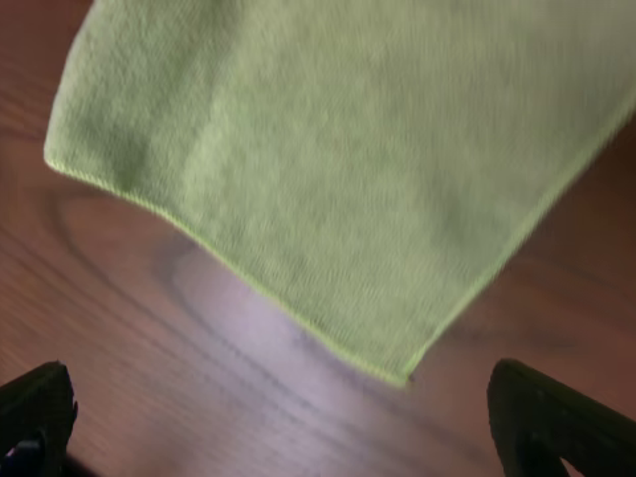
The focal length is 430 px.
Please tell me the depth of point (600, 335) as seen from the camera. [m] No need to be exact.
Estimated at 0.17m.
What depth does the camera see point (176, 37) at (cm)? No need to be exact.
20cm, roughly.
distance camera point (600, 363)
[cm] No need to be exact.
The depth is 17cm.
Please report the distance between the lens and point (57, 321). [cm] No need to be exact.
Close to 27cm.
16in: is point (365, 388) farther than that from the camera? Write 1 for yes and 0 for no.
0
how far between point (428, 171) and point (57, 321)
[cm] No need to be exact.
I'd say 25cm.
